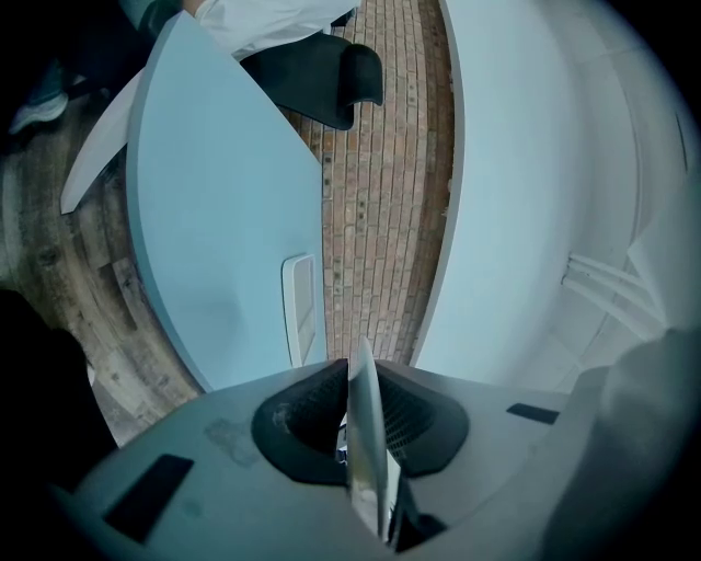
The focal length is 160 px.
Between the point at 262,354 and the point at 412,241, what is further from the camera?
the point at 412,241

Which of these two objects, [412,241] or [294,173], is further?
[412,241]

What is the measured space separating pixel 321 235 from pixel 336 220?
111 millimetres

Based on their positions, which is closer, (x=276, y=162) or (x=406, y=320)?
(x=276, y=162)

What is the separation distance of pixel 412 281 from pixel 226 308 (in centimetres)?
97.6

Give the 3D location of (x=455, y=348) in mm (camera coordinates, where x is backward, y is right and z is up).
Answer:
(-1079, 765, -520)

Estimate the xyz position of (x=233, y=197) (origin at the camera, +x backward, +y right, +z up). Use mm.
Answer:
(-187, -166, 115)

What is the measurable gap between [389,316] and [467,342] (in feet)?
2.119

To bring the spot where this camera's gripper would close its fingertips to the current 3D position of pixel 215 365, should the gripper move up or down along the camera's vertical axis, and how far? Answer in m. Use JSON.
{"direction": "down", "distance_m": 0.055}

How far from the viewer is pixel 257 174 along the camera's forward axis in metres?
0.234

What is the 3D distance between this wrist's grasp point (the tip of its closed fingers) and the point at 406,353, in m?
1.361

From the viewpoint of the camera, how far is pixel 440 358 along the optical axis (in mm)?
1117

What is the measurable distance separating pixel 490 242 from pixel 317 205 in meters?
0.936

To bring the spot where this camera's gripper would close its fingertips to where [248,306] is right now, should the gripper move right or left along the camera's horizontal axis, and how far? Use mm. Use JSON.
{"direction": "left", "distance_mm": 181}

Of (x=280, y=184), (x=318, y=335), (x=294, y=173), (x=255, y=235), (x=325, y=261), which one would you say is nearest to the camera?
(x=255, y=235)

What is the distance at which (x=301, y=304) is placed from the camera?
0.493 metres

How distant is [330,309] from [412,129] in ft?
3.760

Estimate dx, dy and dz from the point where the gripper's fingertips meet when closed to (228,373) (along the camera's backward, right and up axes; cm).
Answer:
(-7.2, -18.4, -7.8)

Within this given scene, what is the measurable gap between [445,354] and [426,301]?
18.09 inches

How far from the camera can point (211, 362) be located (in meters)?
0.154

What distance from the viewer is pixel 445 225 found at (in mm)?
861

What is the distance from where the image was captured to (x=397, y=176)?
29.81 inches

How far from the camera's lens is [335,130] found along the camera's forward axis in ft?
2.141

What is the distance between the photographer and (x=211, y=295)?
0.164 meters

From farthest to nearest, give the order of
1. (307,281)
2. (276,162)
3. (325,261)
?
(325,261)
(307,281)
(276,162)

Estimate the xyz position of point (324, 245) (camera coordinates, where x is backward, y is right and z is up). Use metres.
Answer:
(-0.895, -0.157, 0.188)

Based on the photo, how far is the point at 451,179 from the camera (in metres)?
0.752
